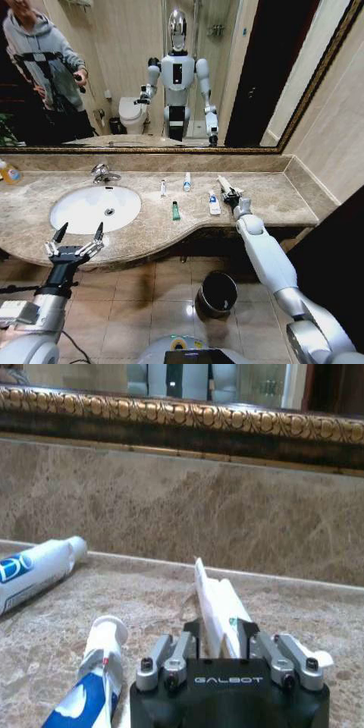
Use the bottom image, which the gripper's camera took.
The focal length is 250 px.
the surface at (209, 380) vs the surface at (92, 468), which is further away
Answer in a sentence.
My answer is the surface at (209, 380).

Range to the surface at (249, 494) (m)? Answer in a sentence.
It's about 0.351 meters away.

How far off is the marble backsplash at (206, 509) from whoever took this picture (m)? Tell me briefly.
Around 0.366 meters.

does the surface at (180, 674) sit further than 0.08 meters away from the lens
Yes.

If I'm looking through this camera, how far away is the surface at (6, 677) (m)? Answer in a sentence.
It's 0.199 meters away.

How far would I have to move to get from the marble backsplash at (206, 509) to the surface at (187, 597) in a straight line (m)? Tell me briefly.
Approximately 0.110 meters.

Measure the surface at (6, 677) to the surface at (180, 674), straight line. Use m. Tell me briefly.
Roughly 0.156 meters in a straight line.

What distance is the surface at (225, 463) from the camera at (m)? Tell me briefly.
Close to 0.349 meters.

